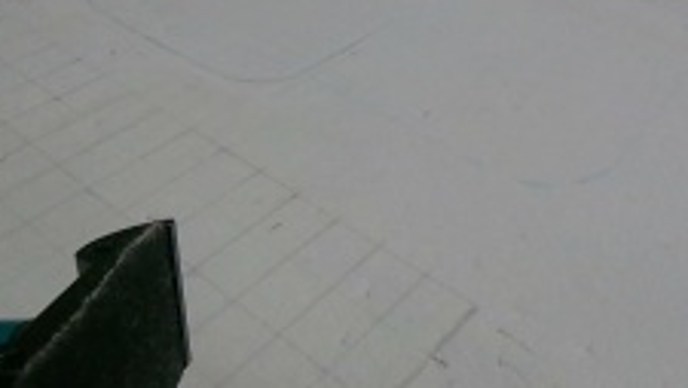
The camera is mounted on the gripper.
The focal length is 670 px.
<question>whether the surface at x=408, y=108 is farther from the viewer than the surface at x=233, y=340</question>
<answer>Yes.</answer>
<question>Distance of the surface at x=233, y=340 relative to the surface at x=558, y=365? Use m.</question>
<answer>0.096 m.</answer>
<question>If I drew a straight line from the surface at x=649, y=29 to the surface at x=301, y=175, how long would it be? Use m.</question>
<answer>0.209 m.</answer>
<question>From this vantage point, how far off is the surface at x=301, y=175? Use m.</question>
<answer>0.251 m.</answer>
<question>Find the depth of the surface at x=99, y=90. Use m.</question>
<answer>0.293 m.</answer>
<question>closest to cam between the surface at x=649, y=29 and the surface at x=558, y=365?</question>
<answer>The surface at x=558, y=365.</answer>
